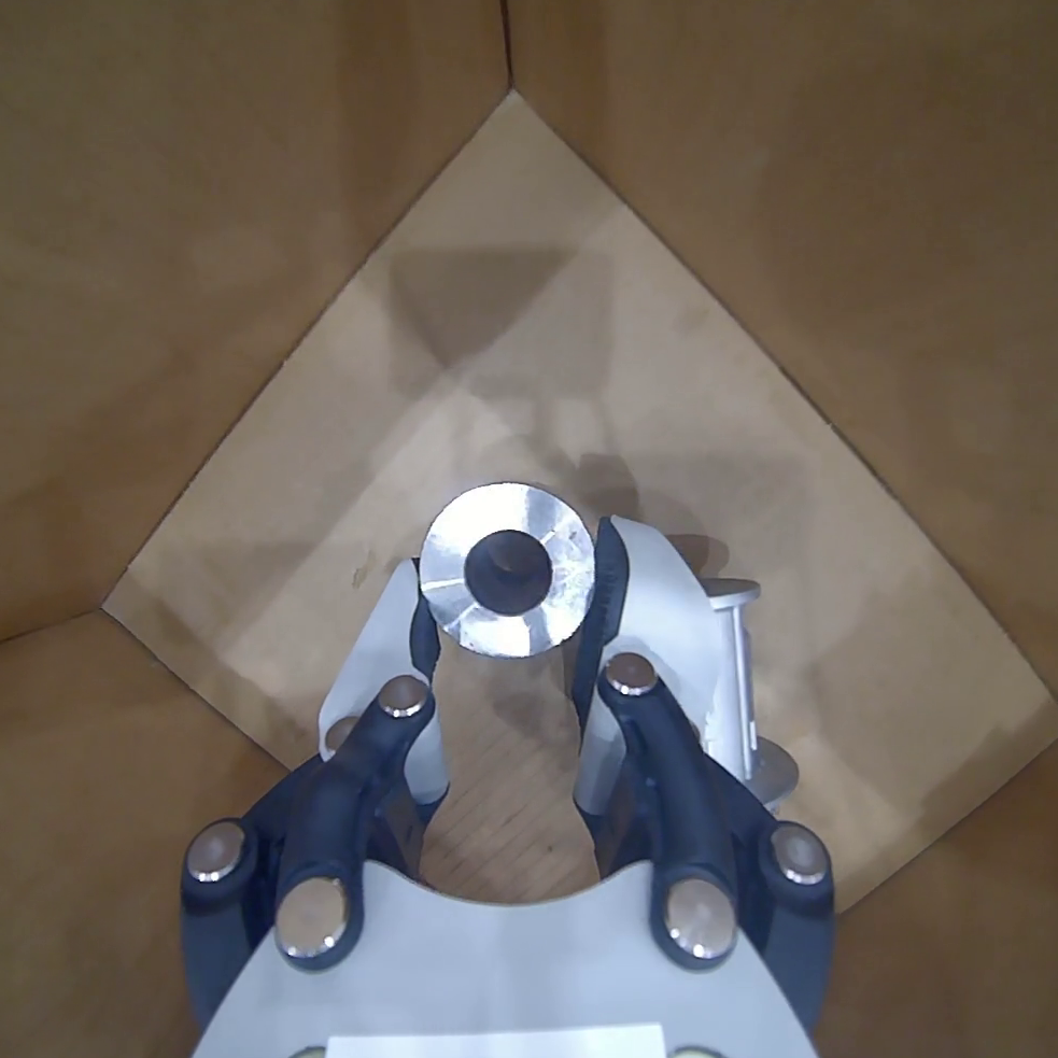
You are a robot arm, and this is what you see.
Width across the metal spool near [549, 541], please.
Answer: Around 3.8 cm, I'd say.
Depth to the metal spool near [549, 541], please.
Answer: Looks like 11.3 cm.
